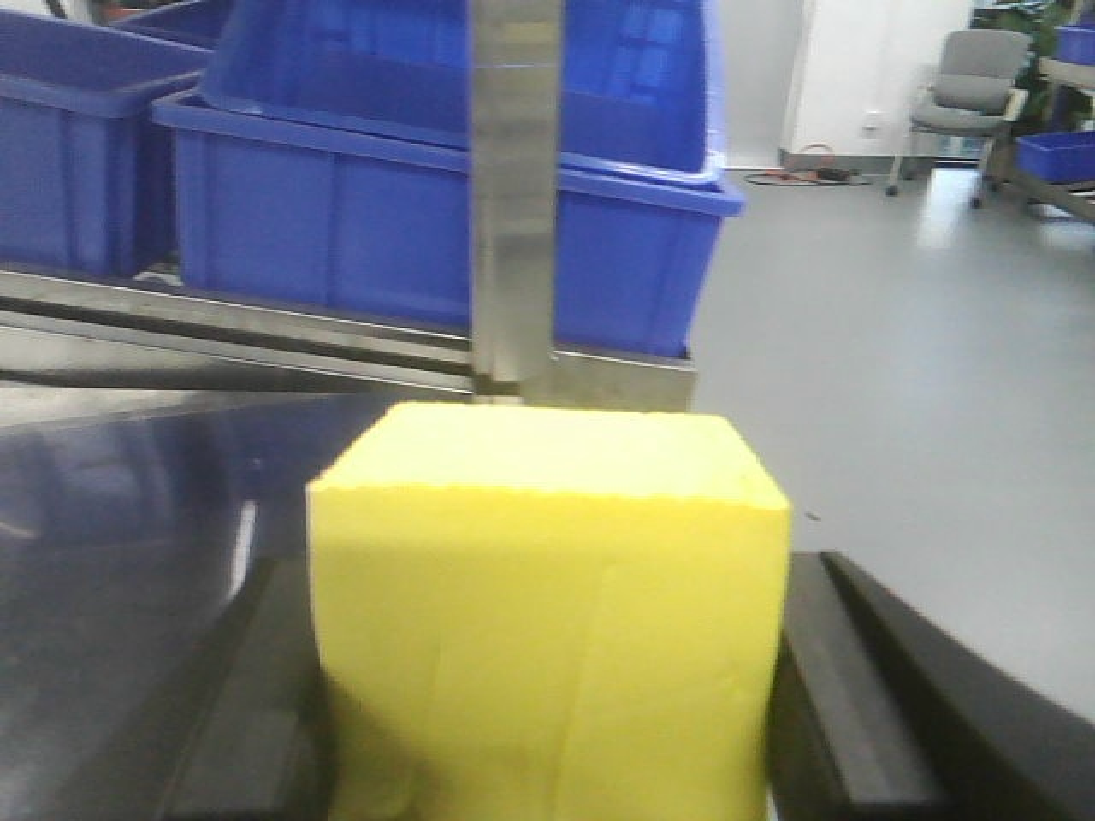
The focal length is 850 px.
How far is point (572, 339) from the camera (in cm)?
75.5
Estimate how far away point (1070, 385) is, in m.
2.48
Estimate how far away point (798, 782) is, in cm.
8.3
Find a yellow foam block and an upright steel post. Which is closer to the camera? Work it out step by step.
Yellow foam block: pixel (548, 614), depth ≈ 8.6 cm
Upright steel post: pixel (515, 189), depth ≈ 62.2 cm
Comparison: 8.6 < 62.2
Answer: yellow foam block
